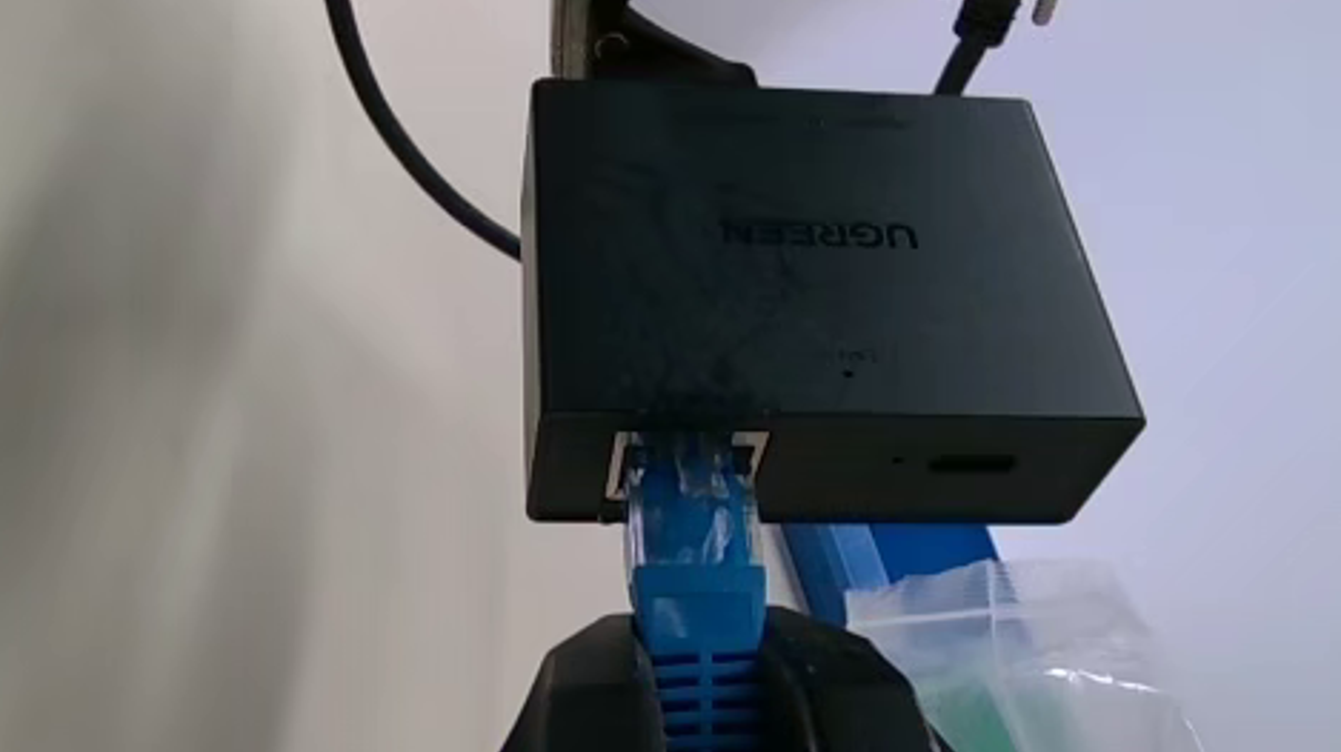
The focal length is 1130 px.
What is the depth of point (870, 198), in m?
0.13
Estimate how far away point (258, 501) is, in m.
0.24
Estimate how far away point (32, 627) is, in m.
0.18
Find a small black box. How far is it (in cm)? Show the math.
Pixel: (842, 281)
Endpoints: (526, 299), (1101, 306)
Size in the image = √((1101 - 526)² + (306 - 299)²) = 575 px
Real size ≈ 6.2 cm
Depth = focal length · real size / size in the image = 1130 · 6.2 / 575 = 12.2 cm
